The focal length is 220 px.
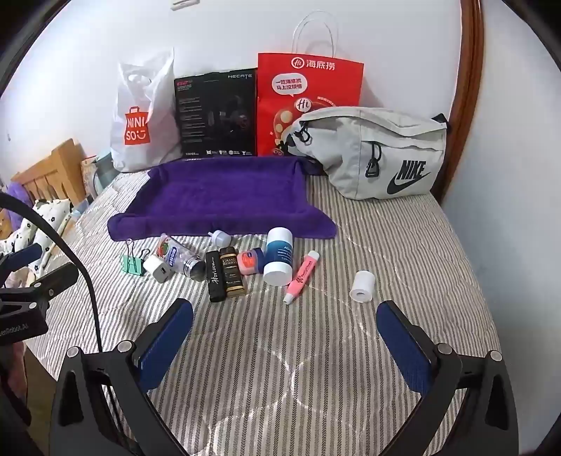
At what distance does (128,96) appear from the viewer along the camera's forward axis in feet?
1.12

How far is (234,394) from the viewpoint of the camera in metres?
0.18

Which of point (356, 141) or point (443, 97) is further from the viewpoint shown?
point (443, 97)

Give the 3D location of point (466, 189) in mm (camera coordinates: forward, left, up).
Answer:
(467, -548, 148)

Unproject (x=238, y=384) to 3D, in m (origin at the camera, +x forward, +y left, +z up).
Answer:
(0.183, 0.049, -0.151)

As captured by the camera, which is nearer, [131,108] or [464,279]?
[464,279]

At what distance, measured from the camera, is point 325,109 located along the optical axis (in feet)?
1.09

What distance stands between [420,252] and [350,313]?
188 mm

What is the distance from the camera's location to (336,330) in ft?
0.76

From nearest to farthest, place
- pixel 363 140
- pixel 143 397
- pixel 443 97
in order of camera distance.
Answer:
pixel 143 397
pixel 363 140
pixel 443 97

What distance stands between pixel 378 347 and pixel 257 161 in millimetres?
418

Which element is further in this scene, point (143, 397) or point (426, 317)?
point (426, 317)

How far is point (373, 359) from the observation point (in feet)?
0.67

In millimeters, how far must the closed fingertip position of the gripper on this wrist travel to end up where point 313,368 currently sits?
127

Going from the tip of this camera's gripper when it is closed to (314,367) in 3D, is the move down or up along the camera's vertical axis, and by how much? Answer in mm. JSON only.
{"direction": "down", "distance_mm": 101}

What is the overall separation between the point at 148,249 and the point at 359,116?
16.45 inches

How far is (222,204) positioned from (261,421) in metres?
0.34

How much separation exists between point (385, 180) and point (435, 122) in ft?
0.76

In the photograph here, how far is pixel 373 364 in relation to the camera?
0.655 feet

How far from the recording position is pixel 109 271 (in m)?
0.27

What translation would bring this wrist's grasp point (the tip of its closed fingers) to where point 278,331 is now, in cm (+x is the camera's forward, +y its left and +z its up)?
(10.0, 0.8, -6.8)

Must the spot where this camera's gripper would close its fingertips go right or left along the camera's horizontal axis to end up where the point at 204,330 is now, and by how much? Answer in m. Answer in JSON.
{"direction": "left", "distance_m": 0.095}

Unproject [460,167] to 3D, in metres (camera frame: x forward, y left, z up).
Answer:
(0.473, -0.539, 0.221)

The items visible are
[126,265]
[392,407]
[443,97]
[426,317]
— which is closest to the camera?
[392,407]

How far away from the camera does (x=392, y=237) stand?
1.132 ft

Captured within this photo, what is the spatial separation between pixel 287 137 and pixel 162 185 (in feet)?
1.00

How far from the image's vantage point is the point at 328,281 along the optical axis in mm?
282
